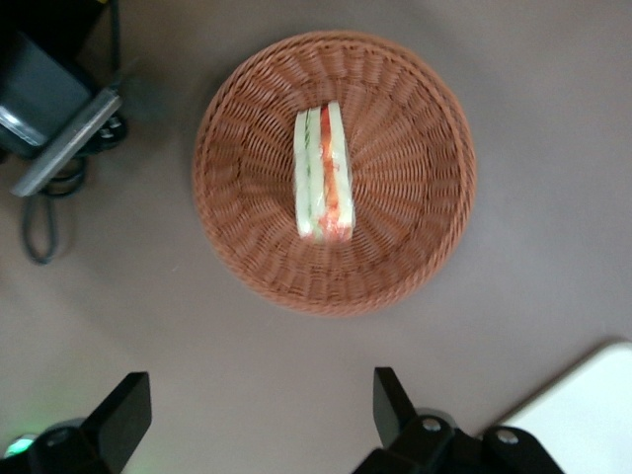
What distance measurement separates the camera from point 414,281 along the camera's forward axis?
429 mm

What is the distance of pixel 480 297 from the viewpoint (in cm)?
48.0

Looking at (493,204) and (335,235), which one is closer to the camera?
(335,235)

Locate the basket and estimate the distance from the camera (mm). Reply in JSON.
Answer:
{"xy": [415, 128], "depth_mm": 425}

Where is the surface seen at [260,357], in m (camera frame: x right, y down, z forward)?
(-0.080, 0.158, 0.522)

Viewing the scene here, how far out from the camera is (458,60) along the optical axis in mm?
412

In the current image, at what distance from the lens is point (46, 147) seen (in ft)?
1.290

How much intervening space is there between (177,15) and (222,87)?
11.2cm

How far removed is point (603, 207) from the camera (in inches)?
17.41

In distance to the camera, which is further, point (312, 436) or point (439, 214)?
point (312, 436)

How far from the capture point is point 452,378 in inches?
20.14

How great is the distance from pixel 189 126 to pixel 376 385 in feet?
1.310

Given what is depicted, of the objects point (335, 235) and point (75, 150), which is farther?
point (75, 150)

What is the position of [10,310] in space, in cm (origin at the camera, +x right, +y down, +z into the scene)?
(-42.5, 9.4, 52.6)

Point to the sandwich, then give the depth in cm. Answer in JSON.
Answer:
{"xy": [325, 174], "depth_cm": 36.8}

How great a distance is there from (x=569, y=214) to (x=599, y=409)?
0.274 meters

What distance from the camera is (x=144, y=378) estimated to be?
0.454 feet

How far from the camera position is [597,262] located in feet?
1.506

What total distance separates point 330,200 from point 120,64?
29.7cm
